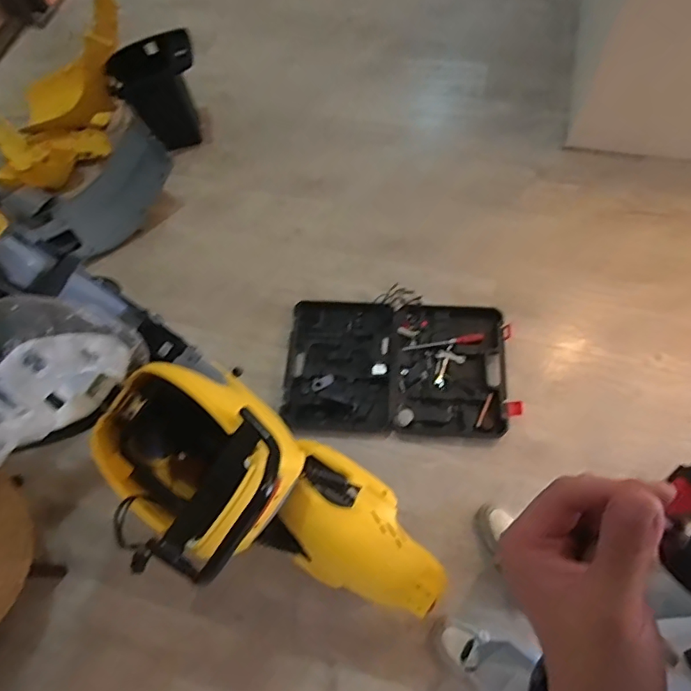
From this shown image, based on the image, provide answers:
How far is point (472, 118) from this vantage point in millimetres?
1911

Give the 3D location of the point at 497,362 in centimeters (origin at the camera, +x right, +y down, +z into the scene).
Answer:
(46.6, 5.2, 154.3)

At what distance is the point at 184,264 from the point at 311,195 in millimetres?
496

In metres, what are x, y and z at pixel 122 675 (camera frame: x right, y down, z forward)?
(-0.565, 0.837, 1.273)

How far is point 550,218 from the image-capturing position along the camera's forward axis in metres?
1.819

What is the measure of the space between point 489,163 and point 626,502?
6.060ft

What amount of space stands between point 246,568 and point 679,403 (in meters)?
1.341

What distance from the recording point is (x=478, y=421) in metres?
1.473

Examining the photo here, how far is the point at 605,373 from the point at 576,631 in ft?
4.838

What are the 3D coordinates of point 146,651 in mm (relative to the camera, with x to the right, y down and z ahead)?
(-513, 789, 1296)

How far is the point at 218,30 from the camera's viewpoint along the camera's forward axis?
6.330ft

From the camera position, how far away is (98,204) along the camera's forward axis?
72.55 inches

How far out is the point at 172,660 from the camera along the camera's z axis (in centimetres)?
128.9

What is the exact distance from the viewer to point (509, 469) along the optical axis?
1422mm

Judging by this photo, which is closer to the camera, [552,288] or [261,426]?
[261,426]

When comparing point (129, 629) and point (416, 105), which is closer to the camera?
point (129, 629)

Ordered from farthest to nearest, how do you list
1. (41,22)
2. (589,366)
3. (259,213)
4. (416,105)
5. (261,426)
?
1. (41,22)
2. (416,105)
3. (259,213)
4. (589,366)
5. (261,426)

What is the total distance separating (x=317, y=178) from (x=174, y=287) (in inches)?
24.34

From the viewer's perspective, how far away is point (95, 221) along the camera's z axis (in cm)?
185.3

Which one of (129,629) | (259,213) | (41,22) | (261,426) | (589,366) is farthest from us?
(41,22)

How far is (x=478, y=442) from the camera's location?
4.782 feet

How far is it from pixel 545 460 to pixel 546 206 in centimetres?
94.8

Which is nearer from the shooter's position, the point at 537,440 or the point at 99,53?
the point at 537,440
